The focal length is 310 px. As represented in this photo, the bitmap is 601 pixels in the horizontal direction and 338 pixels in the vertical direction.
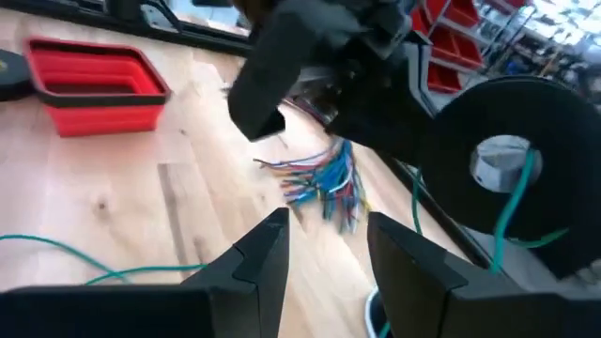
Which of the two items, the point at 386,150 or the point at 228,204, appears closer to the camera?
the point at 386,150

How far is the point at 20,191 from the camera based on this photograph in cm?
24.1

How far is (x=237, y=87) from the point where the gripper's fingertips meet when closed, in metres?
0.062

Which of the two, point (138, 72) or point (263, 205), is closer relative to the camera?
point (263, 205)

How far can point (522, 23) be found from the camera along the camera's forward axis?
3.502 meters

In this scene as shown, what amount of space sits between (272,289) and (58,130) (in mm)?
323

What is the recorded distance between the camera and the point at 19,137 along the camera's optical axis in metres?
0.278

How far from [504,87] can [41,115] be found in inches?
15.57

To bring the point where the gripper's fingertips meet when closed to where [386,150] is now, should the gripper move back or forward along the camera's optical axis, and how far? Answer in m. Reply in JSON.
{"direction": "forward", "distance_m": 0.063}

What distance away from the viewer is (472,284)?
5.9cm

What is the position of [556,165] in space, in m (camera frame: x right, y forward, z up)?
(0.102, 0.121, 0.002)

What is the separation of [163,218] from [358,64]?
0.220 meters

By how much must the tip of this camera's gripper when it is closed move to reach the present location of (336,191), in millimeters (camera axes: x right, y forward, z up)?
(32, 270, -7)

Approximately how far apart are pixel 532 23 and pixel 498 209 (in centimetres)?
453.3

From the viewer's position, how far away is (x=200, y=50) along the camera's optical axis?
0.575 metres

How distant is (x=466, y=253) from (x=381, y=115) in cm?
34.3

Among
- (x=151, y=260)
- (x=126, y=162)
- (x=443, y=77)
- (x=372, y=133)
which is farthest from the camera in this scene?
(x=443, y=77)

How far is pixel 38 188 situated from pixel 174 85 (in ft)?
0.802

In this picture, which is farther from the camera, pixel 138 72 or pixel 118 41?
pixel 118 41

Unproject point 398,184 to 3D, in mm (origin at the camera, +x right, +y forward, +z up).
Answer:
(155, 489, -22)

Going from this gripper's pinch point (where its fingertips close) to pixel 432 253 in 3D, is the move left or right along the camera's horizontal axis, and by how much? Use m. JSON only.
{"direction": "right", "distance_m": 0.021}

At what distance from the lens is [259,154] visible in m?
0.402

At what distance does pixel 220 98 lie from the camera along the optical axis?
1.552 ft

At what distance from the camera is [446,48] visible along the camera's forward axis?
2.987 meters

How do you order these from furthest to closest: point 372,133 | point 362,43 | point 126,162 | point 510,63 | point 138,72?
point 510,63 → point 138,72 → point 126,162 → point 372,133 → point 362,43

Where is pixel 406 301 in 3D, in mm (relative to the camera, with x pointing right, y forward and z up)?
(26, 75, -33)

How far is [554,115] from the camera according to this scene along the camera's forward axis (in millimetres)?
116
